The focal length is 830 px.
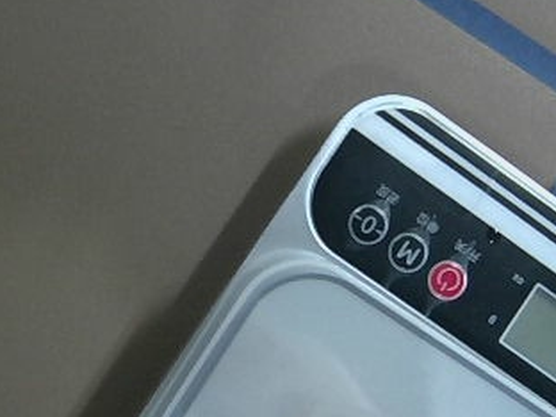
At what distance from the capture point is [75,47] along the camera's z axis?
0.25m

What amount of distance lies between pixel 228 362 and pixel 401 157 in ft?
0.26

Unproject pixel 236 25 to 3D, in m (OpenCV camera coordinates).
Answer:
(-0.013, -0.056, 0.255)

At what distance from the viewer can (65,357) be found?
246 millimetres

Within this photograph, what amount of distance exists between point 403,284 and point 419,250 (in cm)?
1.1

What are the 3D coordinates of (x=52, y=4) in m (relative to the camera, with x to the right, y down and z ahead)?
(-0.067, -0.061, 0.245)

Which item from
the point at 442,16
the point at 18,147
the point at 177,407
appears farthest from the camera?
the point at 442,16

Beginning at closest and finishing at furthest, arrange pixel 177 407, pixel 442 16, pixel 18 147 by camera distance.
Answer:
pixel 177 407, pixel 18 147, pixel 442 16

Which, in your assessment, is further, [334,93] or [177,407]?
[334,93]

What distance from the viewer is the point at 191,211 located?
0.25 m

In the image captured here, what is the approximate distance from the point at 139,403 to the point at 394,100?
11.9cm

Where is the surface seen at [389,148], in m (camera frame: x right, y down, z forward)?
(0.032, -0.017, 0.246)

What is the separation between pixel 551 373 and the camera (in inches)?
10.02

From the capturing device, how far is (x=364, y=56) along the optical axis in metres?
0.26

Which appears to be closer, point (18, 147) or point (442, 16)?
point (18, 147)

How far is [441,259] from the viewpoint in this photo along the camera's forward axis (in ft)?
0.81

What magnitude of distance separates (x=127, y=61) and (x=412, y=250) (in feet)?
0.34

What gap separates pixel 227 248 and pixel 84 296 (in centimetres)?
4.6

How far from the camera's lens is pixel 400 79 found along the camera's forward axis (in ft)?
0.87

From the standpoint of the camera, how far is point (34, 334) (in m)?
0.24

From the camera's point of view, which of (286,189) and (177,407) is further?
(286,189)

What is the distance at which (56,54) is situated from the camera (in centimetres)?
24.5

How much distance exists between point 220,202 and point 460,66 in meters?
0.09
